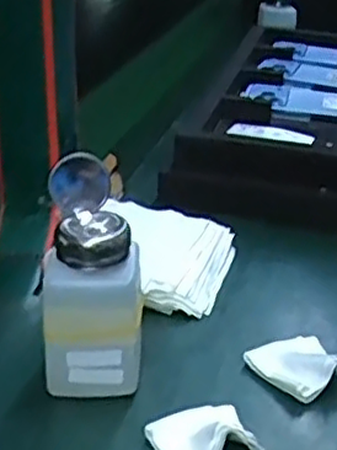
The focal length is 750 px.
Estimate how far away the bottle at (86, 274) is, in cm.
42.3
